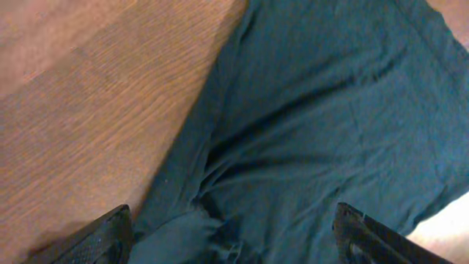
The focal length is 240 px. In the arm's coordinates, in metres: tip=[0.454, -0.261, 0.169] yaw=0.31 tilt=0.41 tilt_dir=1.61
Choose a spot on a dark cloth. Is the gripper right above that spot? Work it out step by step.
Dark cloth: pixel (326, 125)
Where the gripper would land: (216, 154)
Offset right in the picture ≈ 0.128 m
Offset up in the picture ≈ 0.032 m
Picture right, in the arm's axes = (cos(yaw), sin(yaw)) = (cos(0.31), sin(0.31)) = (0.952, 0.305)
Picture up, in the arm's axes = (-sin(yaw), cos(yaw)) = (-0.305, 0.952)
Move = offset right × picture right + offset up × picture up = 0.128 × (0.952, 0.305) + 0.032 × (-0.305, 0.952) = (0.112, 0.070) m
New position = tip + move = (0.454, -0.261) + (0.112, 0.070) = (0.566, -0.191) m
Length of the move = √(0.112² + 0.070²) = 0.132 m
Lined up (within 0.02 m)? 0.132 ≥ 0.02, so no
